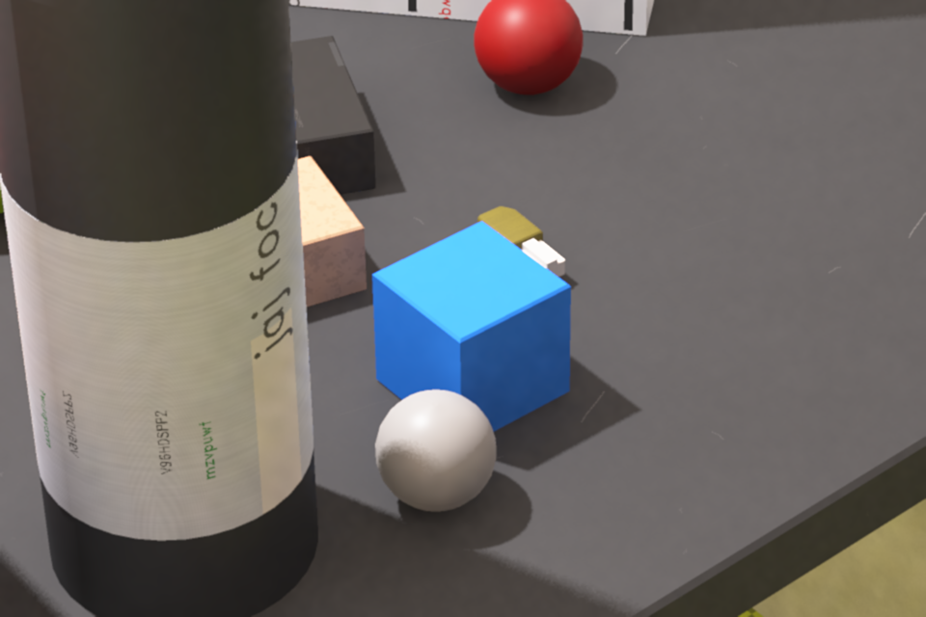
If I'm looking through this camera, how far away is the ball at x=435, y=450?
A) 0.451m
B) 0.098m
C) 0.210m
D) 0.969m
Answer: D
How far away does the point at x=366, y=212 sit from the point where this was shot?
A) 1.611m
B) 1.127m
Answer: B
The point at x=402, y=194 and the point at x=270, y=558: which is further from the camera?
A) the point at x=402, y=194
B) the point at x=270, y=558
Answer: A
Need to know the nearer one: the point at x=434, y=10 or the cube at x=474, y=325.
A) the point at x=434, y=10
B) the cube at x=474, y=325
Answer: B
